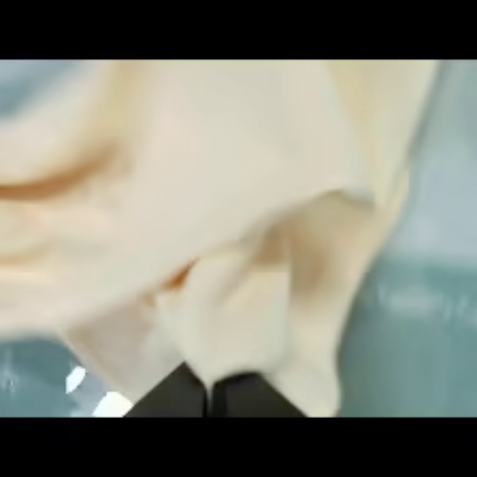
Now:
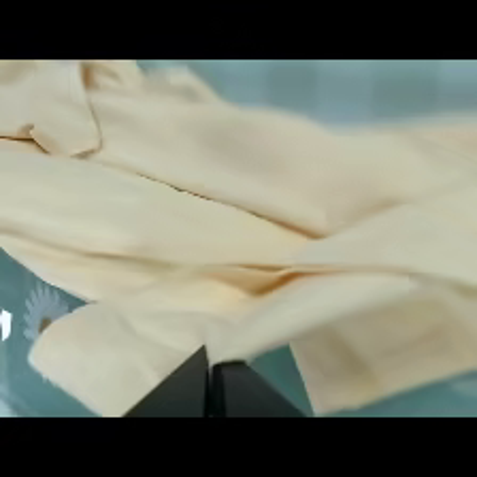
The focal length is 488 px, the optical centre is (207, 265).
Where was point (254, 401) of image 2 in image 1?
on the gripper
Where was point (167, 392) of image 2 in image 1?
on the gripper
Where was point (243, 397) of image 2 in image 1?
on the gripper
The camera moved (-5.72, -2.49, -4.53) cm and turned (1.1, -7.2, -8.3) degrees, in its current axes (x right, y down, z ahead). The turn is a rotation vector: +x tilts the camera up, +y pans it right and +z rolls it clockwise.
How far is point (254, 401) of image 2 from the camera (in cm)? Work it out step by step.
In image 1: it moves with the camera, so can't triangulate
Depth ≈ 14.1 cm
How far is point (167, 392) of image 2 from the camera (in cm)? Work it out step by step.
In image 1: it moves with the camera, so can't triangulate
Depth ≈ 14.7 cm
